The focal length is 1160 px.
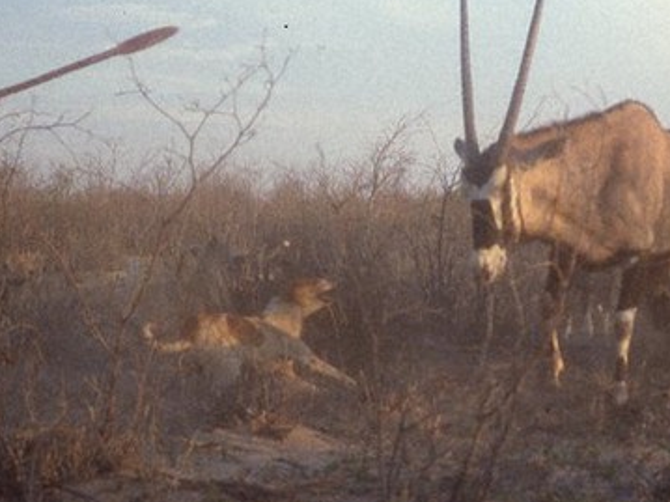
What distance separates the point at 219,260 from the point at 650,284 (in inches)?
156

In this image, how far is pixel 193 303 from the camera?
10.8m

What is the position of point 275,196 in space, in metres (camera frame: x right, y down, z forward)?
(-0.82, -0.76, 16.64)

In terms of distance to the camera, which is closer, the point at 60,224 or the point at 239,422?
the point at 239,422

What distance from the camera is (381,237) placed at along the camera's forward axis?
457 inches

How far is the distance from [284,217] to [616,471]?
8491mm

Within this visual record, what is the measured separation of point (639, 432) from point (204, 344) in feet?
10.0

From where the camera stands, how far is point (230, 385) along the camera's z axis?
7.86m

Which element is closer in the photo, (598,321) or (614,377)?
(614,377)

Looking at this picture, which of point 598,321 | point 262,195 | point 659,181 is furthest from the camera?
point 262,195

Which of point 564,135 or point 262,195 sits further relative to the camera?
point 262,195

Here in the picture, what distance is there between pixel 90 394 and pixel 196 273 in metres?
3.09

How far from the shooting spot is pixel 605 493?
5801mm

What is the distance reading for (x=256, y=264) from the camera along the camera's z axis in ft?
35.3

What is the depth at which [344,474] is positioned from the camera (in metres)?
6.26

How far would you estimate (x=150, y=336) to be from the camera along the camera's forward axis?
19.4ft

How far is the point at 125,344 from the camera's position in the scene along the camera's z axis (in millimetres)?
8656

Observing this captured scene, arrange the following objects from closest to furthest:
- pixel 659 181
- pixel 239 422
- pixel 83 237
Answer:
pixel 239 422 < pixel 659 181 < pixel 83 237

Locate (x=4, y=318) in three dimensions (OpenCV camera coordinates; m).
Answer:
(-1.78, 0.37, 6.65)

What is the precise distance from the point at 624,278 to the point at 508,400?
12.8ft

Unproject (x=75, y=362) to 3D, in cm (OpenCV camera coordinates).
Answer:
(-187, 82, 882)

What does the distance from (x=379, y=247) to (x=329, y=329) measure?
1.03 m

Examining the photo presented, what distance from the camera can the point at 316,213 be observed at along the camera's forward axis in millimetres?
13784
